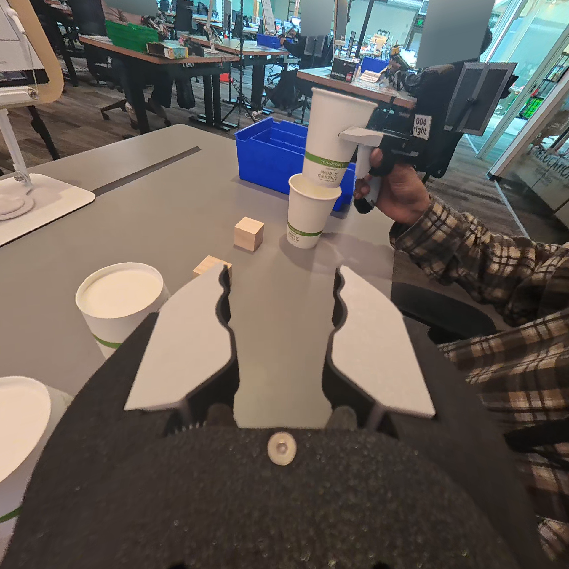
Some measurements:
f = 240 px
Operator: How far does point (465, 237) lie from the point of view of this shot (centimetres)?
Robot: Roughly 38.1 cm.
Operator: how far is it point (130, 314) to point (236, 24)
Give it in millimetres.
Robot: Roughly 6143 mm.
